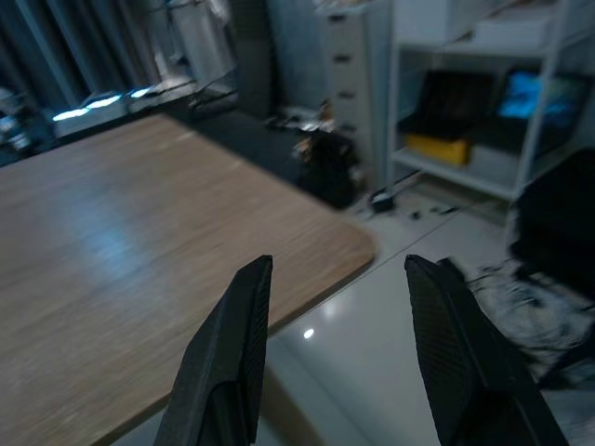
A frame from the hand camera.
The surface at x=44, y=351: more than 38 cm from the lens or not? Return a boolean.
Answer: false
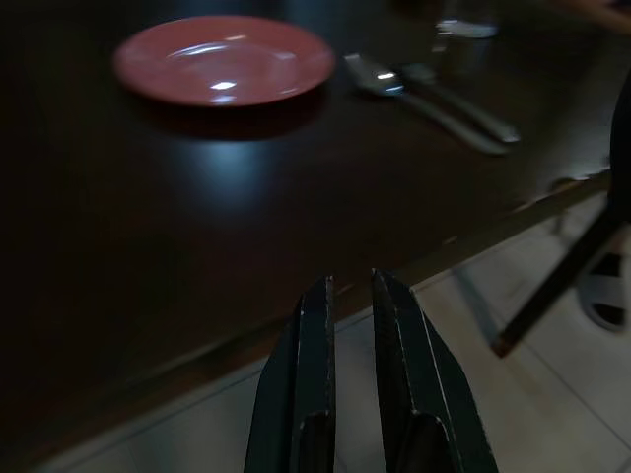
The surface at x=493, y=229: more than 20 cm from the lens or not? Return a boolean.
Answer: true
